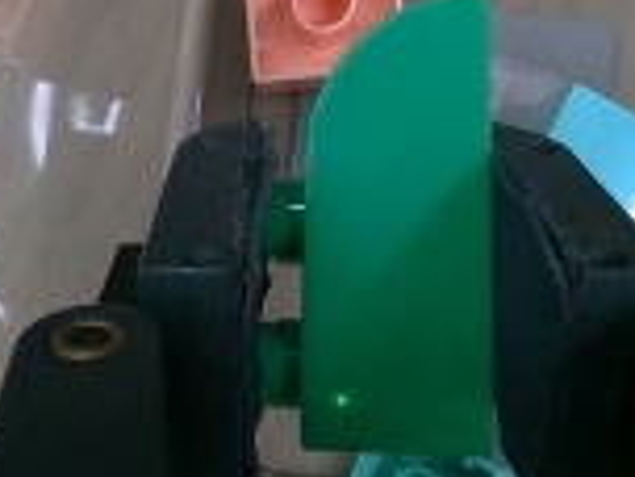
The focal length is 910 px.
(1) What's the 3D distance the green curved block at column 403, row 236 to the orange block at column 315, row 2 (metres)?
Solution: 0.104 metres
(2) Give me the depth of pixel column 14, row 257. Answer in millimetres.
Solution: 210 millimetres
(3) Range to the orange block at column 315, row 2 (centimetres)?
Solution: 18.6 centimetres
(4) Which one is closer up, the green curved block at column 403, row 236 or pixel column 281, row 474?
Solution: the green curved block at column 403, row 236
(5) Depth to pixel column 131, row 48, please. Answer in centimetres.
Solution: 20.9 centimetres
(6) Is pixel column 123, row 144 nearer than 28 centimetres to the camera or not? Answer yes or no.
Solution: yes
